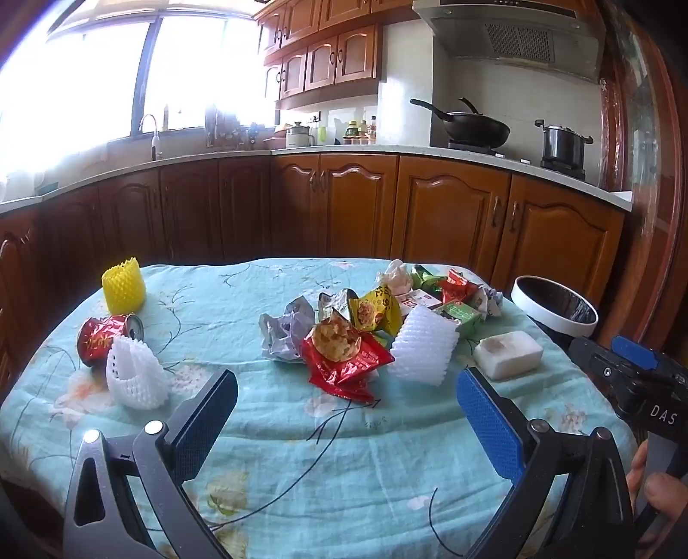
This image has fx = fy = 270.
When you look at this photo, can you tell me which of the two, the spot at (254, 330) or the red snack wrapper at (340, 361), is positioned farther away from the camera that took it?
spot at (254, 330)

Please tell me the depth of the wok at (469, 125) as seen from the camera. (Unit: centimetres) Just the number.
92.9

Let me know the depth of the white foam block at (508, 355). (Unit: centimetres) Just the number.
29.3

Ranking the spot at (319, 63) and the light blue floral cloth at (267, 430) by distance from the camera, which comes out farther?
spot at (319, 63)

